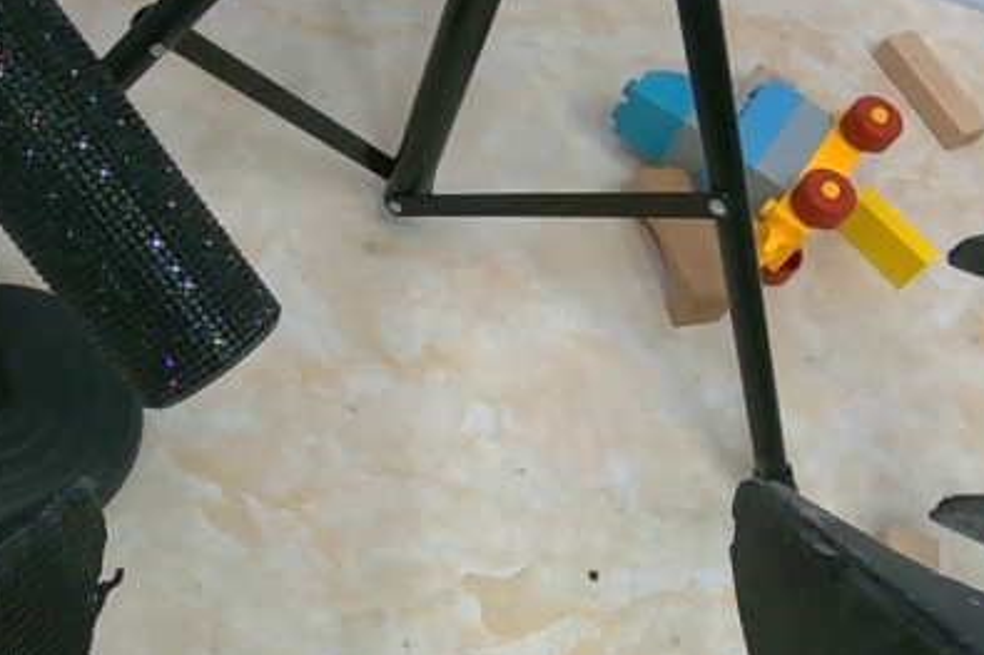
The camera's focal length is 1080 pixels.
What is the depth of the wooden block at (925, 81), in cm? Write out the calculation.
True span ≈ 7.6 cm
Edges: (891, 38), (971, 140)
Span in the image = √((971 − 891)² + (140 − 38)²) = 130 px
Distance from the camera = focal length × true span ÷ span in the image = 1080 × 7.6 ÷ 130 = 63.1 cm
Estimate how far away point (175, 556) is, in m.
0.40
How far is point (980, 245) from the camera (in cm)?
31.8
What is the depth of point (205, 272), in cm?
22.4
